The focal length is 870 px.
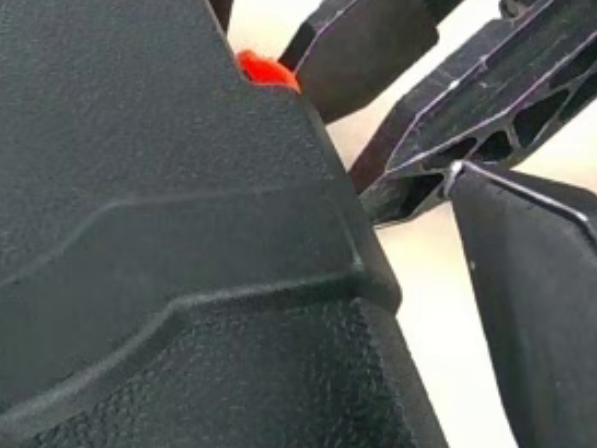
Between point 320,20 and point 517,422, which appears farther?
point 320,20

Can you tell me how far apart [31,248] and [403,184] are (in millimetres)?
71

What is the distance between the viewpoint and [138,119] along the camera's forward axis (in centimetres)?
13.1

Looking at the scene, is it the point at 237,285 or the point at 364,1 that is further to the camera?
the point at 364,1

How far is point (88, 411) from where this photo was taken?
0.100 m

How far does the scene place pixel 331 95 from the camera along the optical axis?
187 mm

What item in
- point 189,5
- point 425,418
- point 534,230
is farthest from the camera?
point 189,5

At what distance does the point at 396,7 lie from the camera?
7.14 inches

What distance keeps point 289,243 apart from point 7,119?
0.147 feet

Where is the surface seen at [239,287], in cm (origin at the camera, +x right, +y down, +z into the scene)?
(-0.8, 0.8, 11.7)

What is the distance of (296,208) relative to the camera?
0.421 ft

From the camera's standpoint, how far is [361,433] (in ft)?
0.364

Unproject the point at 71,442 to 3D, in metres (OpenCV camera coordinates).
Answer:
(-0.026, 0.025, 0.098)

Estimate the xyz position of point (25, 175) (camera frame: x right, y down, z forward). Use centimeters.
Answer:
(-3.8, -0.7, 11.7)

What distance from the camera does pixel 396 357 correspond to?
4.70 inches

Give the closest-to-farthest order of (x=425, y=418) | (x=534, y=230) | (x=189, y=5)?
(x=534, y=230) < (x=425, y=418) < (x=189, y=5)

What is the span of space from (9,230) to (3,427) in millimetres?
28

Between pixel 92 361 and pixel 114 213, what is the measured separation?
0.023 metres

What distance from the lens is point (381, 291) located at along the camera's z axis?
0.124m

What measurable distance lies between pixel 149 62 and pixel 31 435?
0.067 metres

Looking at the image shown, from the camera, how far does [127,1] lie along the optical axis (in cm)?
14.8

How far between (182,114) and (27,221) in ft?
0.109

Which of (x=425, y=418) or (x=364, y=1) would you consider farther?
(x=364, y=1)
